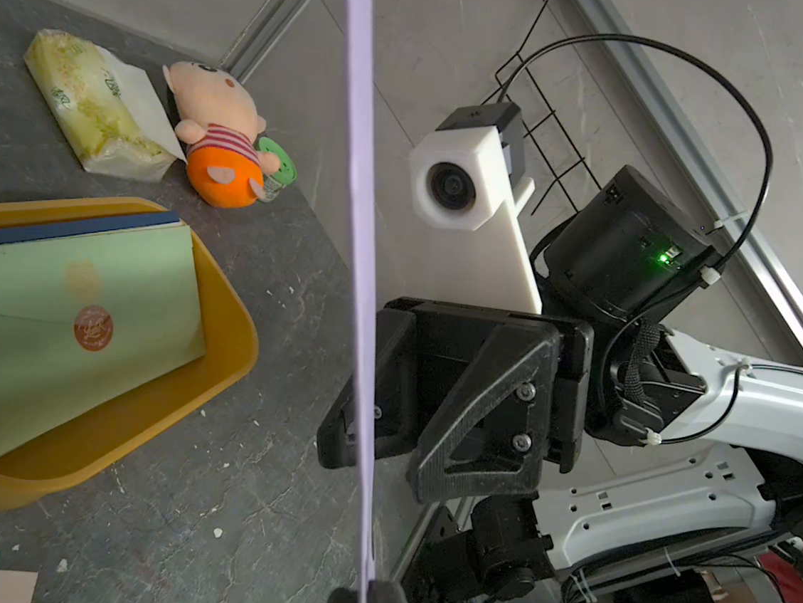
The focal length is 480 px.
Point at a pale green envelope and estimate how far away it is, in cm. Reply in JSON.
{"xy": [3, 376], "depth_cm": 27.6}
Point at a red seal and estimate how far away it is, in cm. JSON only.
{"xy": [93, 325], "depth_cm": 32.8}
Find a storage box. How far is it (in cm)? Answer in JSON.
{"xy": [70, 453], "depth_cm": 30.0}
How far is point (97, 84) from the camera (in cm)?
45.1
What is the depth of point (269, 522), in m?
0.415
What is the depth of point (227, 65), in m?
0.831
